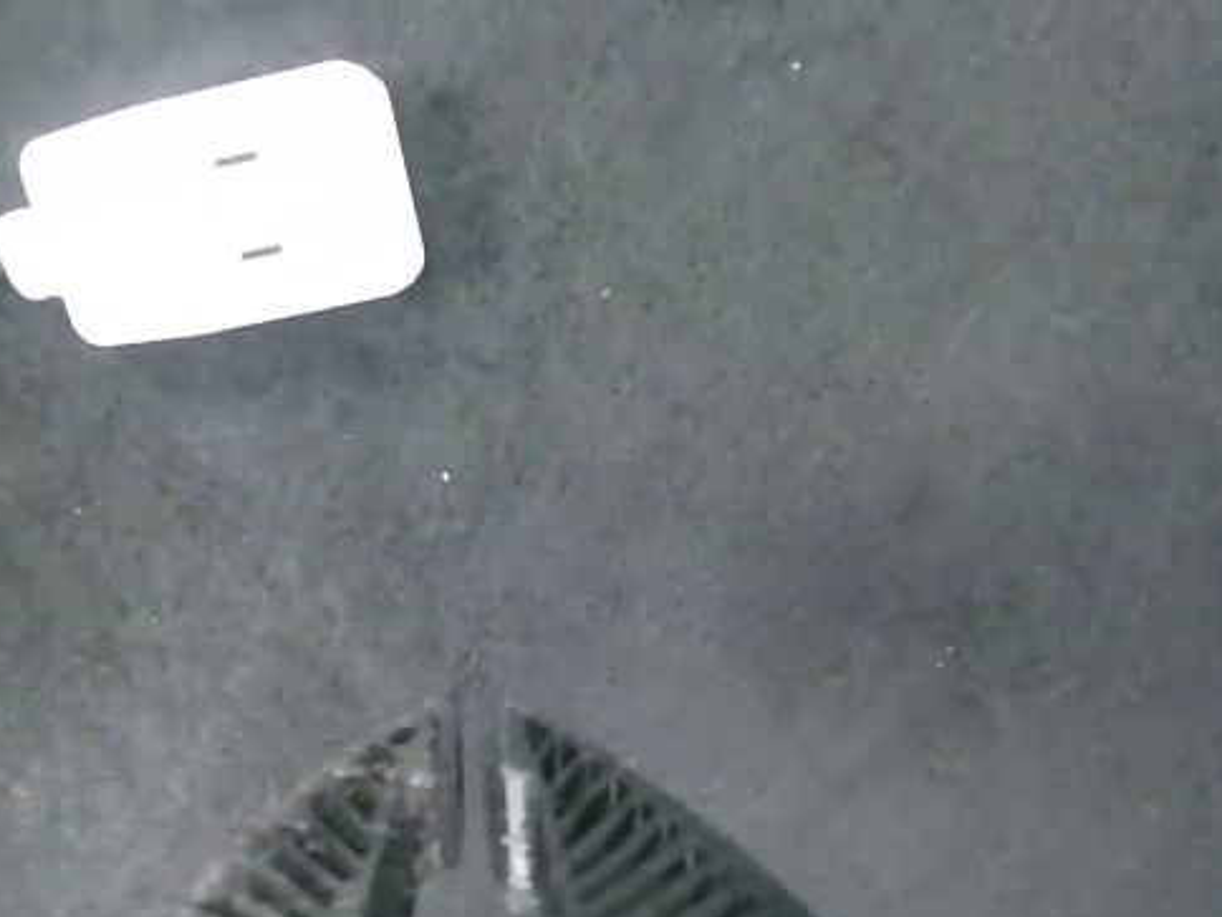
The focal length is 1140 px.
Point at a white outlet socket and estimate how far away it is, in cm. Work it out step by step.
Pixel: (215, 200)
Edge pixels: (2, 259), (404, 168)
Span in pixels = sqrt((404 - 2)**2 + (259 - 168)**2) = 412 px
Actual span ~ 5.8 cm
Depth = focal length * actual span / span in pixels = 1140 * 5.8 / 412 = 16.0 cm
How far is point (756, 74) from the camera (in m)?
0.172
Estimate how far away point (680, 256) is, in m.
0.178
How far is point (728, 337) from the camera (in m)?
0.182
